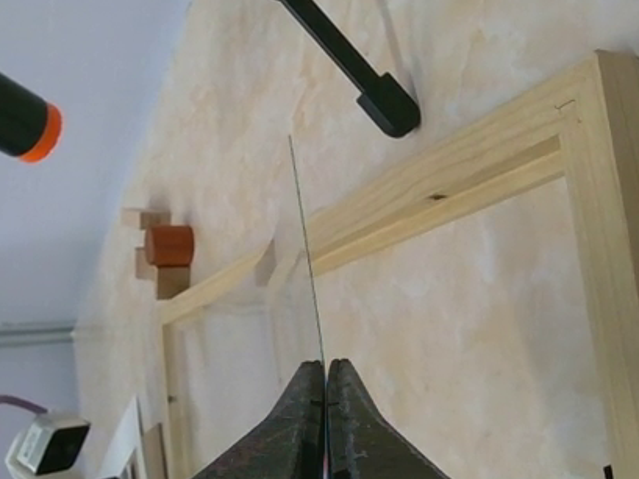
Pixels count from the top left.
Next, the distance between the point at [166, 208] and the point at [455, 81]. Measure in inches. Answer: That's roughly 15 in.
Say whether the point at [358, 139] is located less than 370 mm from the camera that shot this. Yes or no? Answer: Yes.
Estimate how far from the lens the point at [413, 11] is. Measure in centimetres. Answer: 25 cm or so.
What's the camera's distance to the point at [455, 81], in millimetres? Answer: Approximately 229 mm.
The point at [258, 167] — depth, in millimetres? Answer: Roughly 386 mm.
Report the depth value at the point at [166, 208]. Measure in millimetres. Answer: Roughly 567 mm.
